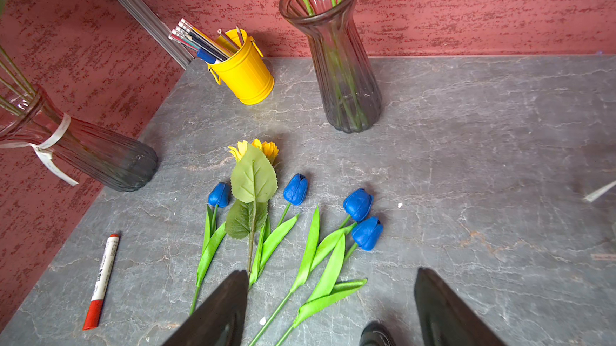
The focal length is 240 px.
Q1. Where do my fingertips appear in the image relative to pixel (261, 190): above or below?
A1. Below.

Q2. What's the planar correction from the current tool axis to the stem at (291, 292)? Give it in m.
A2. 0.051 m to the left, then 0.216 m down.

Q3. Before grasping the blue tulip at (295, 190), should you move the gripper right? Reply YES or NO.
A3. NO.

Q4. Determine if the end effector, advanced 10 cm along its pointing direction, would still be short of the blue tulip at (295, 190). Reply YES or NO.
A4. YES.

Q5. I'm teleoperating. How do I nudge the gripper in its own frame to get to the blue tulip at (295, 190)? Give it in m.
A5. 0.052 m to the left, then 0.128 m down, then 0.239 m forward.

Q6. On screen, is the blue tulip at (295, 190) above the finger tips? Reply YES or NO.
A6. YES.

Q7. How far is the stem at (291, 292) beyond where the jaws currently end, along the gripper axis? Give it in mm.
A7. 143 mm.

